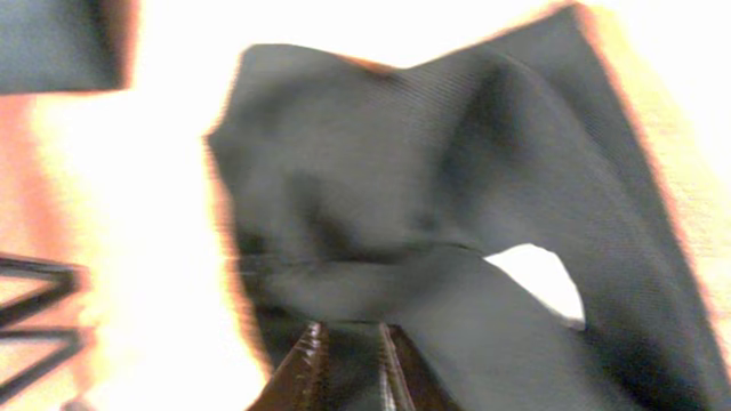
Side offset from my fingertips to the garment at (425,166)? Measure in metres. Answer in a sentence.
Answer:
The arm's lateral step to align the jaws with the garment at (425,166) is 0.030 metres to the right.
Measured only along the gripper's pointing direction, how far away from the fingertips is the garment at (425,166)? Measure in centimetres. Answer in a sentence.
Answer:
The garment at (425,166) lies ahead of the gripper tips, along the gripper axis, by 10.0 centimetres.
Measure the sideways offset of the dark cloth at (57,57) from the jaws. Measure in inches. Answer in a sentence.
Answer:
Lining my fingers up with the dark cloth at (57,57) takes a sideways move of 10.2 inches to the left.
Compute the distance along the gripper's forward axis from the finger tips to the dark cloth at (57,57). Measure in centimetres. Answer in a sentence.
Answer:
The forward offset of the dark cloth at (57,57) from the gripper's fingertips along the tool axis is 26.0 centimetres.
